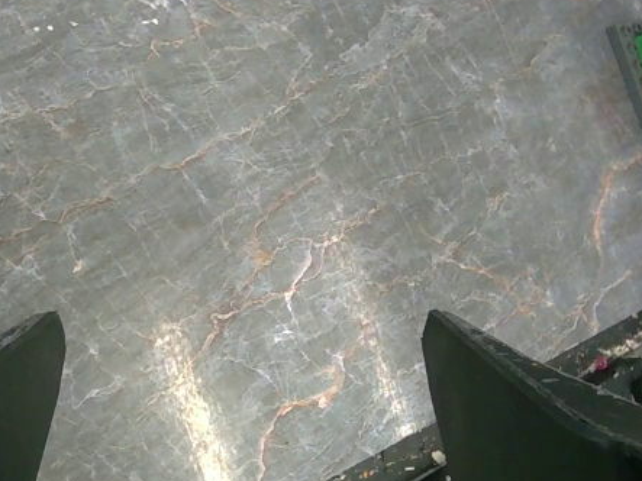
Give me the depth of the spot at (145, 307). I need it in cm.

32.8cm.

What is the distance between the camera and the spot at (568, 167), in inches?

20.4in.

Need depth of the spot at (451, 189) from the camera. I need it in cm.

45.2cm.

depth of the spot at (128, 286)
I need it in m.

0.325m.

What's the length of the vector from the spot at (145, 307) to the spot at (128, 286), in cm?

1.5cm.

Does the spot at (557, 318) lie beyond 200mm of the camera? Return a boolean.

True

